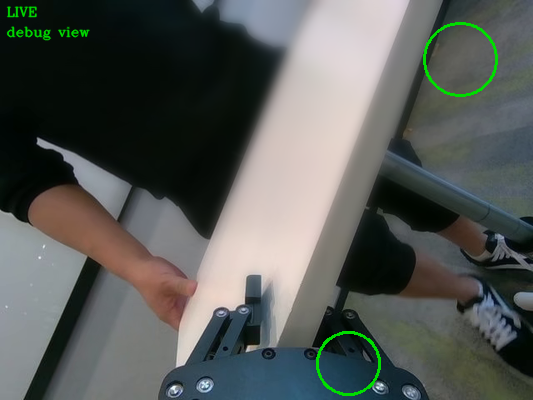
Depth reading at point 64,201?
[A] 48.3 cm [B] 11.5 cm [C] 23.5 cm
[A]
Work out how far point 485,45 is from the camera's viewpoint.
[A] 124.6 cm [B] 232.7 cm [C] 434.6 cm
[A]
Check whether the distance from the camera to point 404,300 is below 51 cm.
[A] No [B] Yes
[A]
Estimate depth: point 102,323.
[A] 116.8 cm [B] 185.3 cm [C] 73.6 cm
[A]
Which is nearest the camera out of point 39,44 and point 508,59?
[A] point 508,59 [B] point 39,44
[B]
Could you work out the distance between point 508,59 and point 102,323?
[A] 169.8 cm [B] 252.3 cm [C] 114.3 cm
[A]
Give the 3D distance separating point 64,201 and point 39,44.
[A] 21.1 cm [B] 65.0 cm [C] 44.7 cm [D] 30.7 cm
[A]
